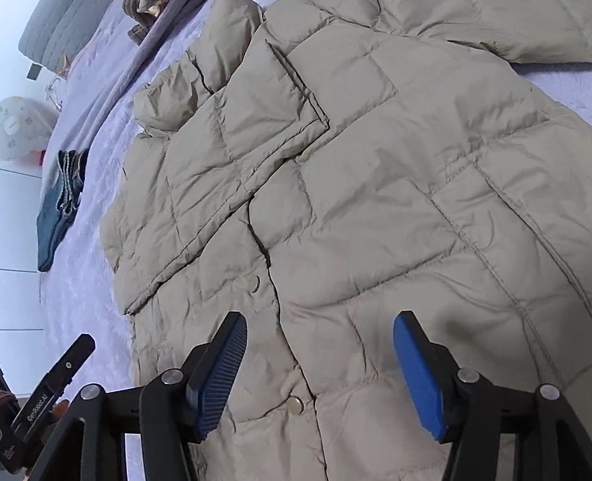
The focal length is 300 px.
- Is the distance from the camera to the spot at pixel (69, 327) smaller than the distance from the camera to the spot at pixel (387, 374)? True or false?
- False
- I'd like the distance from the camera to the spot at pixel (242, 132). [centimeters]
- Approx. 27.5 cm
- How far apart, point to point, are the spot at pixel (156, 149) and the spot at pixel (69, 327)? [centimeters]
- Approx. 55.9 cm
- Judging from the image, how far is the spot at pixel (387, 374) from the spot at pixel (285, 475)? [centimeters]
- Approx. 12.2 cm
